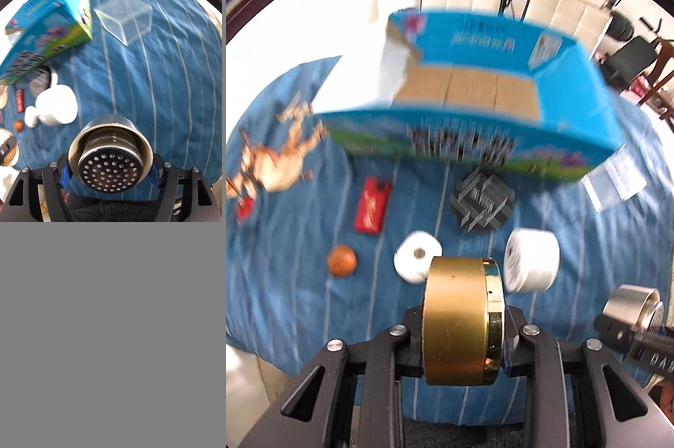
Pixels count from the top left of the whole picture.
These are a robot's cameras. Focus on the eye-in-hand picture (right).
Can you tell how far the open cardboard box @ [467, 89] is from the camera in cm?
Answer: 31.6 centimeters
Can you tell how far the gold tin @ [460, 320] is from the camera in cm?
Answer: 7.5 centimeters
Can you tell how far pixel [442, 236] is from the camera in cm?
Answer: 27.2 centimeters
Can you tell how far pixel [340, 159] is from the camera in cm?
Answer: 29.1 centimeters
